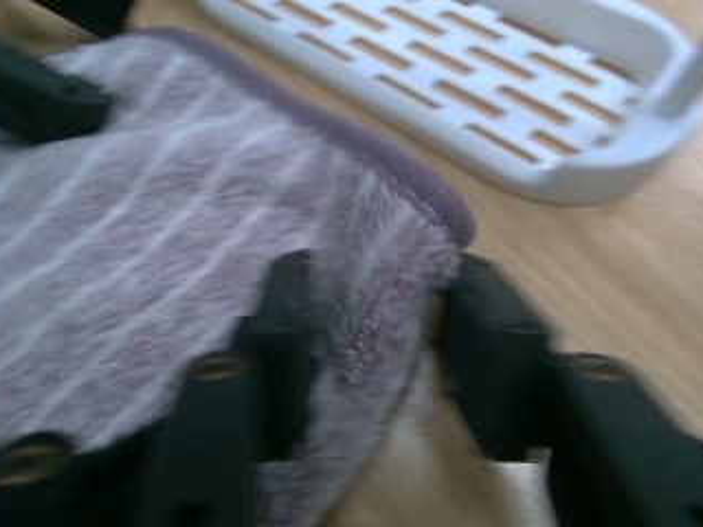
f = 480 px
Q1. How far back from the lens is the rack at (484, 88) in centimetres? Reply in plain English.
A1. 13.8 cm, roughly.

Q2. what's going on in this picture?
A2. dark gripper fingers are around the corner of a fuzzy striped cloth on a table, with a white slotted tray behind it.

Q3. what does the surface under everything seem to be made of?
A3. it looks like wood, or something with a wood-grain finish.

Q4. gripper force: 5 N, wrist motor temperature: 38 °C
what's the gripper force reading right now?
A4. the gripper force is 5 N.

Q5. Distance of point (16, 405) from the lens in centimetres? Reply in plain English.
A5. I'd estimate 8.5 cm.

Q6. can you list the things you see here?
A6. there's a striped purple-grey cloth, a white slotted tray, dark gripper parts and a light brown tabletop.

